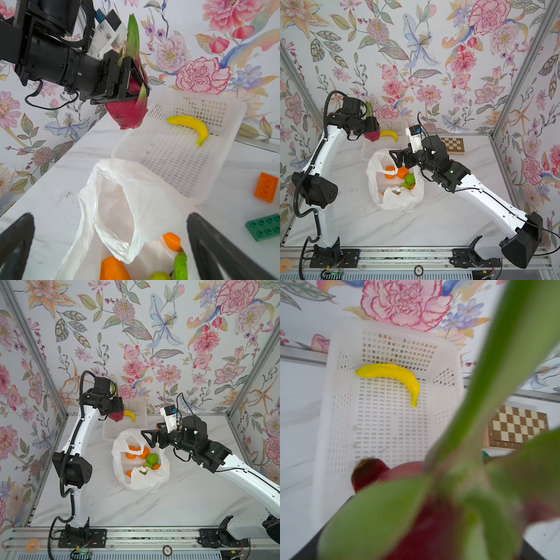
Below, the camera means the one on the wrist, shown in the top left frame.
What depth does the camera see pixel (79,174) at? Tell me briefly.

The depth is 57.1 cm.

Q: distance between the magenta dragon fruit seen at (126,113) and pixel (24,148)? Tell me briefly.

About 52.8 cm apart.

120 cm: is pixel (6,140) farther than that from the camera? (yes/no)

no

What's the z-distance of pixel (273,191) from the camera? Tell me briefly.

43.5 cm from the camera.

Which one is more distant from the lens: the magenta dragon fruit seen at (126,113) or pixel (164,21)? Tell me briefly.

Pixel (164,21) is further away.

